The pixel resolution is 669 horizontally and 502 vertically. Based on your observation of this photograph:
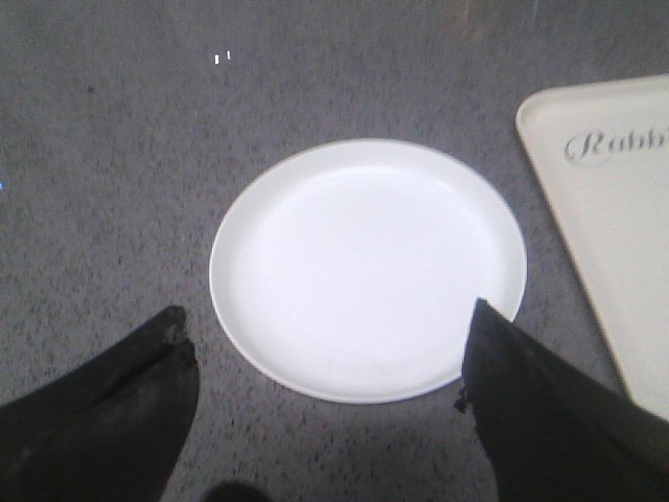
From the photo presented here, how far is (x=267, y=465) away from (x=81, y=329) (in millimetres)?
145

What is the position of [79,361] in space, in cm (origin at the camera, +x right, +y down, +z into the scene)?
(-14.9, 7.8, 30.2)

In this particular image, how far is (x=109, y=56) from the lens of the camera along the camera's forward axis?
1.599 ft

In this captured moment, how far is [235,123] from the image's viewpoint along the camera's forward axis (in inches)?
16.18

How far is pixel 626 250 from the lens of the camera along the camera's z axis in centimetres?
30.4

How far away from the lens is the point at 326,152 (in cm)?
35.8

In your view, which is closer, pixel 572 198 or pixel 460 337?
pixel 460 337

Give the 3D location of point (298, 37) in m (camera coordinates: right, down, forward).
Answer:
(-0.034, -0.176, 0.476)

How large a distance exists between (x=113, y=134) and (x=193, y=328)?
20.0 centimetres

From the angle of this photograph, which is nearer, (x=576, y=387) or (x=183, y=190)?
(x=576, y=387)

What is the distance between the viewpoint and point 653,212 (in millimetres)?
315

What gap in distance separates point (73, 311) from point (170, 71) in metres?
0.24

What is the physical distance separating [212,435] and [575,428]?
0.757 feet

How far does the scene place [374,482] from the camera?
0.25 metres

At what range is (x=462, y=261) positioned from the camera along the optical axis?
1.028ft

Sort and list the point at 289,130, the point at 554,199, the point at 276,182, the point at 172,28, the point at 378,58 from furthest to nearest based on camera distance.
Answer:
1. the point at 172,28
2. the point at 378,58
3. the point at 289,130
4. the point at 276,182
5. the point at 554,199

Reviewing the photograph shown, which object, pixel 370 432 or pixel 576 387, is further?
pixel 370 432

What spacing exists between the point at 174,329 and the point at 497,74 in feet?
1.25

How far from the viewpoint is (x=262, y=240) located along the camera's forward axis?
0.34 meters

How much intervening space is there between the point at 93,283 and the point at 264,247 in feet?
0.37

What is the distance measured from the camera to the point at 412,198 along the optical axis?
345 millimetres

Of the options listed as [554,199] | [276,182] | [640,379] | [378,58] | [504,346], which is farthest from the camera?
[378,58]

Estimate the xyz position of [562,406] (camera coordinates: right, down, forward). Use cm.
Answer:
(3.4, 2.7, 7.7)
